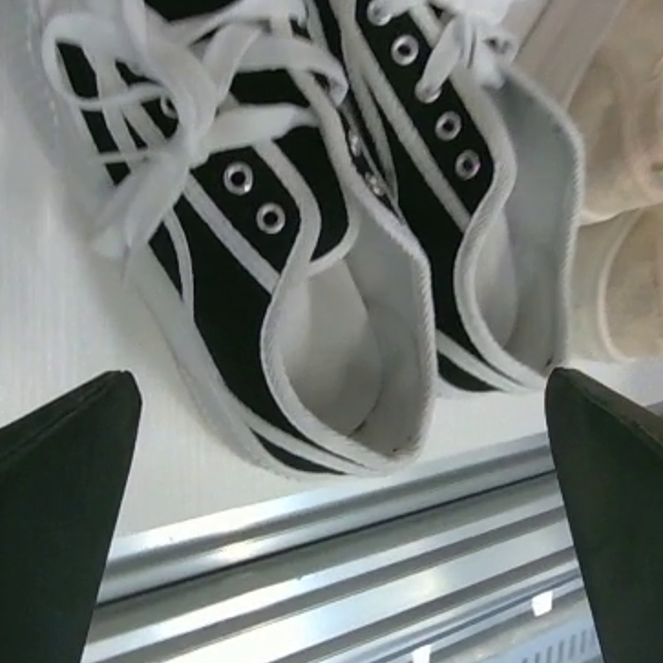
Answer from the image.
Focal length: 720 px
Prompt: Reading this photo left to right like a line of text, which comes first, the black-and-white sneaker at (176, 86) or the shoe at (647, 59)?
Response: the black-and-white sneaker

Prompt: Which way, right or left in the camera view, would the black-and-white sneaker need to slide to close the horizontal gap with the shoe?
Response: right

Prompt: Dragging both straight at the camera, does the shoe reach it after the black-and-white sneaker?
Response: yes

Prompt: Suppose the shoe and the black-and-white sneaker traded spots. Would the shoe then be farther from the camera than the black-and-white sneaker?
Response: no

